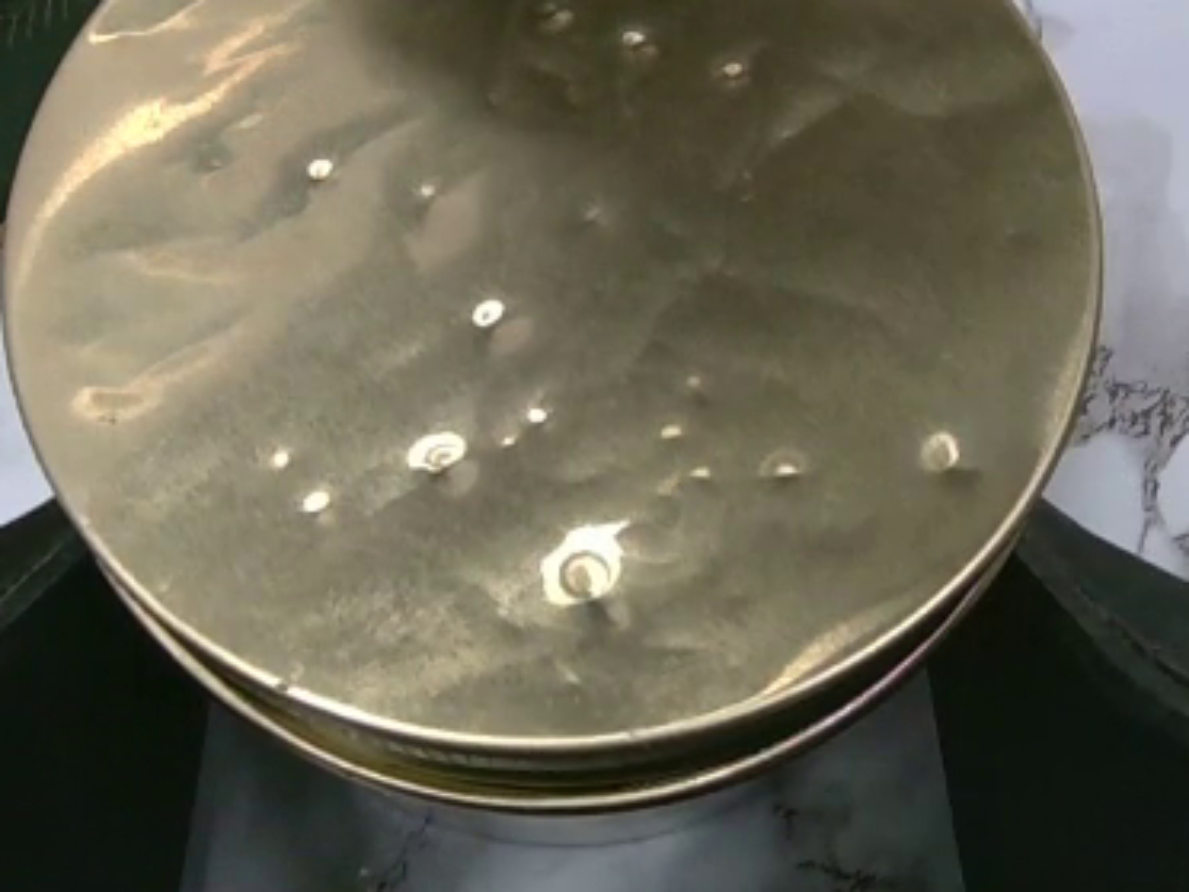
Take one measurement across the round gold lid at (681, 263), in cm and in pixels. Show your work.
Physical size ≈ 7.8 cm
Opposite edges: (19, 387), (1090, 187)
Size in pixels = √((1090 - 19)² + (387 - 187)²) = 1090 px
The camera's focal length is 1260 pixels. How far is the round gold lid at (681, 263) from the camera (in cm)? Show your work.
Distance from the camera = focal length · physical size / size in pixels = 1260 · 7.8 / 1090 = 9.0 cm
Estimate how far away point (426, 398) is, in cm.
8.6
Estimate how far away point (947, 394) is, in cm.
8.7
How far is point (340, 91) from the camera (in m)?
0.096
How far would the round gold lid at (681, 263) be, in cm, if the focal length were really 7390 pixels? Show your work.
Distance from the camera = focal length · physical size / size in pixels = 7390 · 7.8 / 1090 = 52.9 cm
